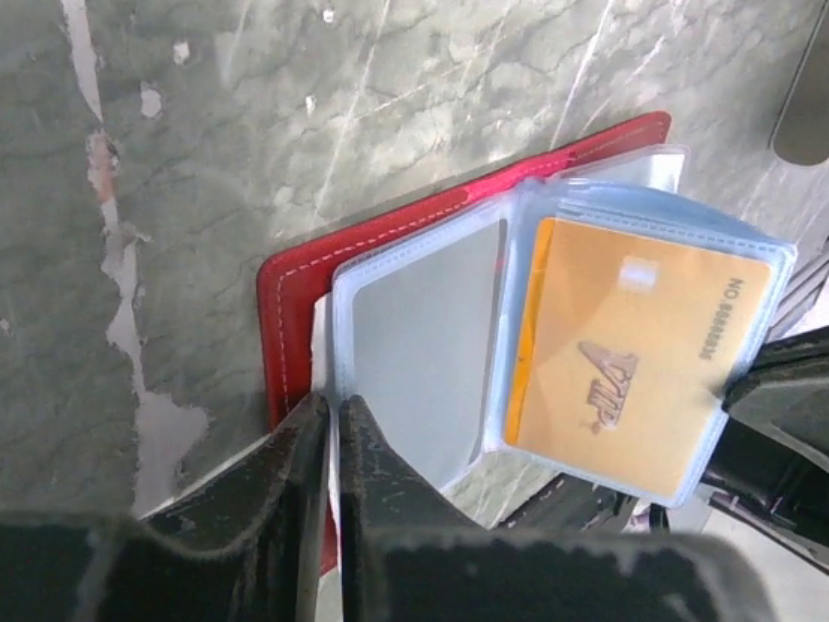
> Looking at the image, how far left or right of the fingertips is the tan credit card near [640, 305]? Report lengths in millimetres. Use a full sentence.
The lateral offset of the tan credit card near [640, 305] from the gripper fingertips is 78mm to the right.
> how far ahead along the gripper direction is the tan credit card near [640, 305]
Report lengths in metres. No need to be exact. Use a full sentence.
The gripper's remaining advance to be level with the tan credit card near [640, 305] is 0.03m.
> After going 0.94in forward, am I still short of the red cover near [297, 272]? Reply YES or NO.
NO
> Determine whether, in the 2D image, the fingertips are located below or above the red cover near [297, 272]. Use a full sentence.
In the 2D image, the fingertips are below the red cover near [297, 272].
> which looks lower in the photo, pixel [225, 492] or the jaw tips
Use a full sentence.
In the photo, pixel [225, 492] appears lower than the jaw tips.
